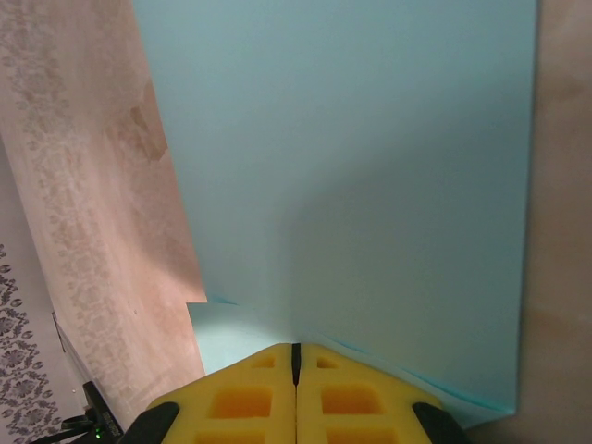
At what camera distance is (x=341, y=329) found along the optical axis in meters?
0.08

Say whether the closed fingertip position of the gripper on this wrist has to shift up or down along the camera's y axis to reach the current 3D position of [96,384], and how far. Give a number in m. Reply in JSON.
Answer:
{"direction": "down", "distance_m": 0.152}

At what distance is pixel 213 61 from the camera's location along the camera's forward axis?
92mm

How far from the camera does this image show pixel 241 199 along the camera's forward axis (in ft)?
0.32

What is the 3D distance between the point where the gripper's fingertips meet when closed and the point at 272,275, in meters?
0.02

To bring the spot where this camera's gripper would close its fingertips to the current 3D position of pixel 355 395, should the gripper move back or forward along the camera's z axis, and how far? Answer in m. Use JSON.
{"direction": "back", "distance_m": 0.023}

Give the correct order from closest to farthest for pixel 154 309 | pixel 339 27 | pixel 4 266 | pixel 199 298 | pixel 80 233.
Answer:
pixel 339 27
pixel 199 298
pixel 154 309
pixel 80 233
pixel 4 266

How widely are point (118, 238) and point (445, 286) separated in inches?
7.11

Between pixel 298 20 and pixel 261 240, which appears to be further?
pixel 261 240

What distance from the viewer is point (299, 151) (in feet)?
0.25

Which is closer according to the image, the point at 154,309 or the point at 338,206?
the point at 338,206

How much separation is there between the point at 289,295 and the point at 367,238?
31mm

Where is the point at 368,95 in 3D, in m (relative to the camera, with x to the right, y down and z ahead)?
(0.012, -0.022, 0.062)

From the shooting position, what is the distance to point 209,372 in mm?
148

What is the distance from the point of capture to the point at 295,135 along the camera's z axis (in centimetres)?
7.6

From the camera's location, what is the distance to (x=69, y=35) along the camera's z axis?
169mm

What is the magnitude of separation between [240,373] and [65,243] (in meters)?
0.33

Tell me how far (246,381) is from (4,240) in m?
0.64

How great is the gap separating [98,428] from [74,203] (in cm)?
27.8

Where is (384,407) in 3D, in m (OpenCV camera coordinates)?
(0.015, 0.032, 0.063)

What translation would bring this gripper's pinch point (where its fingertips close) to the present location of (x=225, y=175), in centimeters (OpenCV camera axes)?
(-2.0, -4.9, 0.8)

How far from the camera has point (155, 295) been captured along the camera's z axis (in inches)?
6.85

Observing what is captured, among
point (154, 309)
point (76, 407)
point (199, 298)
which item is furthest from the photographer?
point (76, 407)

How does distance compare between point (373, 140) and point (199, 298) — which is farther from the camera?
point (199, 298)

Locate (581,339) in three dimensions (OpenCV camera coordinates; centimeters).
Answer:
(3.8, 1.5, 4.8)

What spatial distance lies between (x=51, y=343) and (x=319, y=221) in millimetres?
716

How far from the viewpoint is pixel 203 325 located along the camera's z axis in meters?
0.14
